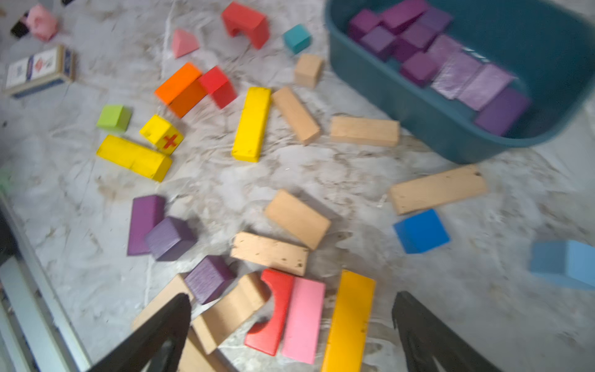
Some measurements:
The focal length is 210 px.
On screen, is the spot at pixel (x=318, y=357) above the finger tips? No
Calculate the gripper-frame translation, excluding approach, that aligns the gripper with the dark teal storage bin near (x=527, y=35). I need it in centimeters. Right by 24.6 centimeters; up by 12.1 centimeters
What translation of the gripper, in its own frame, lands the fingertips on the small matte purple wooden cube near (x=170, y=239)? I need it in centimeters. Left by 12.0 centimeters; down by 4.6 centimeters; forward by 9.5 centimeters
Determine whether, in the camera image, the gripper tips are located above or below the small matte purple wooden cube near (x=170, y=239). Below
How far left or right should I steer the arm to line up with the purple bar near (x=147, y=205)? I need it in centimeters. Left by 16.3 centimeters
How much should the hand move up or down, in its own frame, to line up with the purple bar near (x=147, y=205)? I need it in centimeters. Down by 3.5 centimeters
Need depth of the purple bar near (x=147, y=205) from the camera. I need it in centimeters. 23.1 centimeters
